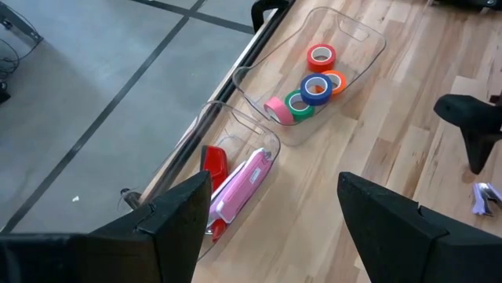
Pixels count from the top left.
Q1. Question for the scene: gripper goes 60 centimetres ahead in its facing direction — is the pink stapler located at x=244, y=185 still beyond it? (Y/N)
A1. N

Q2. For alignment with the pink stapler located at x=244, y=185, is a rightward move of the end effector required? (Y/N)
A2. N

